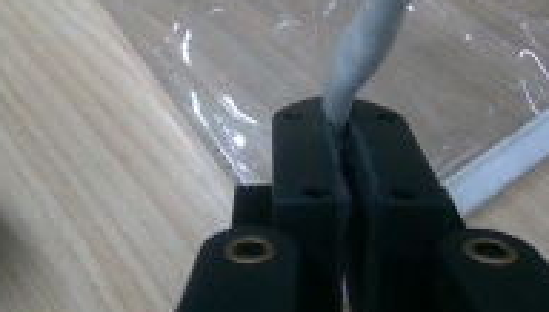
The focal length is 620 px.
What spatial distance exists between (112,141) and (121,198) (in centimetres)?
1.9

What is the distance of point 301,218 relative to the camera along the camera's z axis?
8.0 cm

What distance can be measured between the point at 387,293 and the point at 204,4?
154mm

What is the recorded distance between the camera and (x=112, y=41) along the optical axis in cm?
20.2

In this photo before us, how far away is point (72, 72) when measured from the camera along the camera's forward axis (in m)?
0.195

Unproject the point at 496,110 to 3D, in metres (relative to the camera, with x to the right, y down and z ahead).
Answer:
(0.067, -0.014, 0.188)

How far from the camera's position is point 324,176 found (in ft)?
0.281

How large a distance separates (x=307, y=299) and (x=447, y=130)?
117 millimetres

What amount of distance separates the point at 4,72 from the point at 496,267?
17.0cm

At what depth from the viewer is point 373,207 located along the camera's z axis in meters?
0.079

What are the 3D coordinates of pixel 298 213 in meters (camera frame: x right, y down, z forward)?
(0.003, 0.007, 0.080)

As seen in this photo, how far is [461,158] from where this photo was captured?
0.179m

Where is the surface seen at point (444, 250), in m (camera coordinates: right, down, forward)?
(0.020, 0.011, 0.073)

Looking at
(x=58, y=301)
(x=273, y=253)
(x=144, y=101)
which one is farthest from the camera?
(x=144, y=101)

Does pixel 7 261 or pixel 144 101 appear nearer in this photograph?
pixel 7 261

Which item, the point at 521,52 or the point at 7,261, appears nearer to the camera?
the point at 7,261

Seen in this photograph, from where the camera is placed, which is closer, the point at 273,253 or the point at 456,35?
the point at 273,253

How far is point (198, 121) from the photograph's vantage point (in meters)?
0.185

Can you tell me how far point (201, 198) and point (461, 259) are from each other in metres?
0.107

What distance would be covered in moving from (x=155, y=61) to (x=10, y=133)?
0.049 meters

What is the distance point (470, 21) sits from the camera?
209mm

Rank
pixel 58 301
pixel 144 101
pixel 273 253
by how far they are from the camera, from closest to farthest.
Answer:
pixel 273 253
pixel 58 301
pixel 144 101

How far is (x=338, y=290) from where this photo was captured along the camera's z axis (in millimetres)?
81
